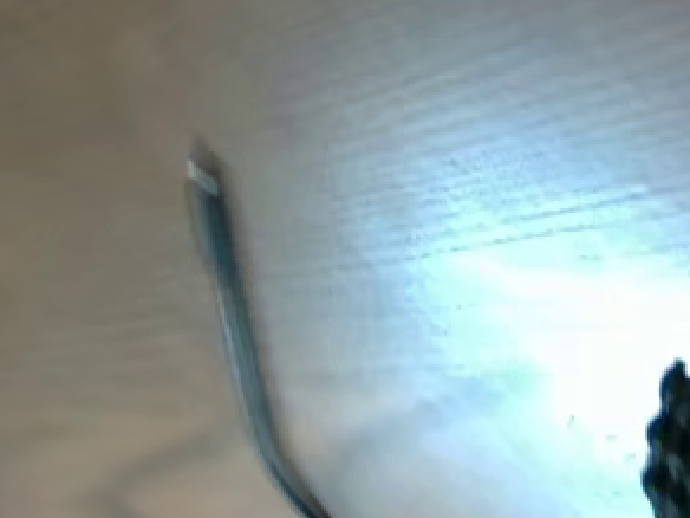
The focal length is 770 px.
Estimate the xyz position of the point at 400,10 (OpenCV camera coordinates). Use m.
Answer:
(0.014, -0.063, 0.194)

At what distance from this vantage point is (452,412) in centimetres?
24.7

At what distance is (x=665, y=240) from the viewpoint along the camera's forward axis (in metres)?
0.205

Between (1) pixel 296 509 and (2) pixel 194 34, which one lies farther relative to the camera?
(1) pixel 296 509

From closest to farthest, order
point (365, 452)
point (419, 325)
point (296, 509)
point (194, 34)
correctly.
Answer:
1. point (194, 34)
2. point (419, 325)
3. point (365, 452)
4. point (296, 509)

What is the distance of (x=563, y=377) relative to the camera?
23.1 cm

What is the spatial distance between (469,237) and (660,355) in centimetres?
5.9

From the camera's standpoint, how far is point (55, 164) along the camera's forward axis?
0.244 m

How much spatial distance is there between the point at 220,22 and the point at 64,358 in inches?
5.77

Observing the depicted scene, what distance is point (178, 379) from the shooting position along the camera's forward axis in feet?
0.893

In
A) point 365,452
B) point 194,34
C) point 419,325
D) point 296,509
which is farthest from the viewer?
point 296,509

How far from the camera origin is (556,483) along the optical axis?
0.816ft

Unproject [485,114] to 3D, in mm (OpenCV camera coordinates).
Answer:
(36, -37, 201)

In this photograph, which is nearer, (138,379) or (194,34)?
(194,34)

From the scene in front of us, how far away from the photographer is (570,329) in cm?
22.4

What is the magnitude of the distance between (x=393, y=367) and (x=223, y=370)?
60 mm

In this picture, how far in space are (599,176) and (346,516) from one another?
150 millimetres

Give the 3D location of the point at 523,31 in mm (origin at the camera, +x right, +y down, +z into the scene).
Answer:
(43, -56, 190)

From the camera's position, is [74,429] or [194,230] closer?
[194,230]

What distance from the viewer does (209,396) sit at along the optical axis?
27.2 cm

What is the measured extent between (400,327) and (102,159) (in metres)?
0.107

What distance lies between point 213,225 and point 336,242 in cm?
4.0

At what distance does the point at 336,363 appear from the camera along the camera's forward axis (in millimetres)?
250
